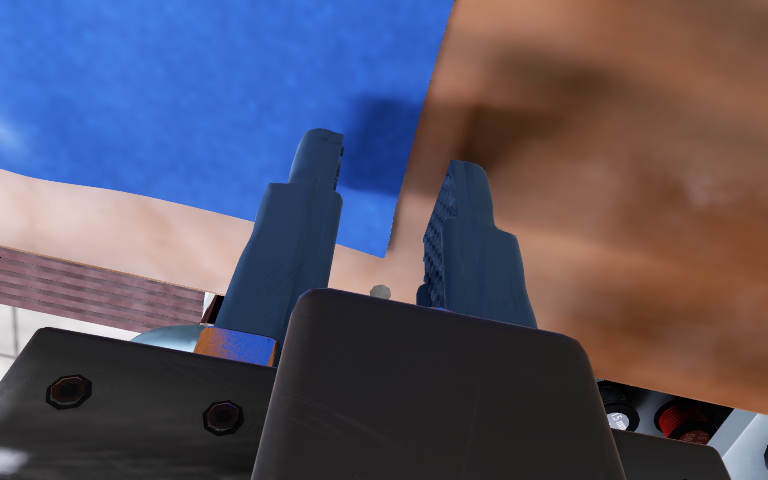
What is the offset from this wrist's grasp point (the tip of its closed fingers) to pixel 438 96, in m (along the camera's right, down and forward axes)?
(0.015, -0.027, 0.006)

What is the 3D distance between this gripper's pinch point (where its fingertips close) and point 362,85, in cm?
3.1

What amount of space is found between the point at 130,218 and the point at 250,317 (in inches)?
4.41

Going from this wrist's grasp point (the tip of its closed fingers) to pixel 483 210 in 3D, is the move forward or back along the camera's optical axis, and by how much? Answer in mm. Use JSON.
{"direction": "back", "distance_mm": 24}

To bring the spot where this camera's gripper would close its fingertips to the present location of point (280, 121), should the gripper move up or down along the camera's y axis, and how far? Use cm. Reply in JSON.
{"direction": "up", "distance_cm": 2.0}

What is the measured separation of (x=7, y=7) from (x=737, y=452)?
0.791 metres

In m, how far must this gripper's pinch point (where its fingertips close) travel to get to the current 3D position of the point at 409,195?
0.022

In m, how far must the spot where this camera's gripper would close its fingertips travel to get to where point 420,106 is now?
0.027

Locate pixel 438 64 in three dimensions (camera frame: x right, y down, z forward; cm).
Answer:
(1.5, -5.0, 15.9)

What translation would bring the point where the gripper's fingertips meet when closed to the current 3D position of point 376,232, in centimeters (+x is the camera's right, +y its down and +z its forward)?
(-0.3, 1.2, 2.4)

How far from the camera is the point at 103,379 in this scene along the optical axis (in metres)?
0.067

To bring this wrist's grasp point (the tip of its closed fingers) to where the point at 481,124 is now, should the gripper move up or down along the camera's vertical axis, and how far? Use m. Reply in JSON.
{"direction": "up", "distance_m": 0.020}

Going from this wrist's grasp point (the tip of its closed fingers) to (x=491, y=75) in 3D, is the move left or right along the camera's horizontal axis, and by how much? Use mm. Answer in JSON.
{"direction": "right", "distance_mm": 30}

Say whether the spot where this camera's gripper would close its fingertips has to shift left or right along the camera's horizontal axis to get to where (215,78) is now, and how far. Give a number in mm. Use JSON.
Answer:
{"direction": "left", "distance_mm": 49}

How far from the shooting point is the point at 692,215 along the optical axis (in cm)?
18.1

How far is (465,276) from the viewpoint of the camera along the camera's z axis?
11.3 cm

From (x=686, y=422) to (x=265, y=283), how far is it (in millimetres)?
1196

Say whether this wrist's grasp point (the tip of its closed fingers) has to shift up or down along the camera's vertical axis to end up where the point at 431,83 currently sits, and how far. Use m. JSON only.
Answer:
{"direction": "up", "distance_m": 0.030}

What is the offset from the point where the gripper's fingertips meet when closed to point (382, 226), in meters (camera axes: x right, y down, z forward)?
(-0.001, 0.010, 0.023)

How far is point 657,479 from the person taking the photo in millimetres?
74
